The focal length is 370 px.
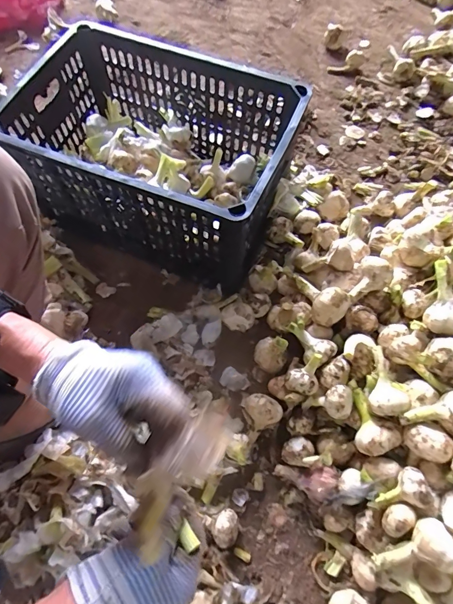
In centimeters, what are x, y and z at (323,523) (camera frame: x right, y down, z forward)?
(14.7, 33.9, 55.3)

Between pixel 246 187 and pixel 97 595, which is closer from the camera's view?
pixel 97 595

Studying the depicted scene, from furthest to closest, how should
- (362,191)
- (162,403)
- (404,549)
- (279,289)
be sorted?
(362,191) → (279,289) → (404,549) → (162,403)

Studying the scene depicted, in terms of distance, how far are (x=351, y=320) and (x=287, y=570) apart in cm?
39.5

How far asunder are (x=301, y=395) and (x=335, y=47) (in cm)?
104.2

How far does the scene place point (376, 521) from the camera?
0.500m

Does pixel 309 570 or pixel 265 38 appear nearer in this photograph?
pixel 309 570

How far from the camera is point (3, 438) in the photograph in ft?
1.648

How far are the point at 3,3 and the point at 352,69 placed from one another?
0.990 metres

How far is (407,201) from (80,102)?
27.49 inches

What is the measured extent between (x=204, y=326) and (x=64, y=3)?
1.108m

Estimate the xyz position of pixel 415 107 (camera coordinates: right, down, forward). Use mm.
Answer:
(486, -500, 993)

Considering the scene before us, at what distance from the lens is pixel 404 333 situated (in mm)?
603

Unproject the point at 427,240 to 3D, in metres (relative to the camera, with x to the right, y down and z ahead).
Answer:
(0.336, -0.101, 0.636)

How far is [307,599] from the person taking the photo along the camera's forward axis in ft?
1.688

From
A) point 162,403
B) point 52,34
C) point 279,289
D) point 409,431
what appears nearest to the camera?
point 162,403

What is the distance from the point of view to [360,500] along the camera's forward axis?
0.516 meters

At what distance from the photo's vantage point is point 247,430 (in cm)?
60.2

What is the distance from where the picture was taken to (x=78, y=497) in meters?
0.516

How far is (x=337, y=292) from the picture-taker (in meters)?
0.606

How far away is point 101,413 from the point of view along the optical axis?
242 mm

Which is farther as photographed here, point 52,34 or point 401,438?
point 52,34

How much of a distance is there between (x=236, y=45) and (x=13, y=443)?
1.160 metres
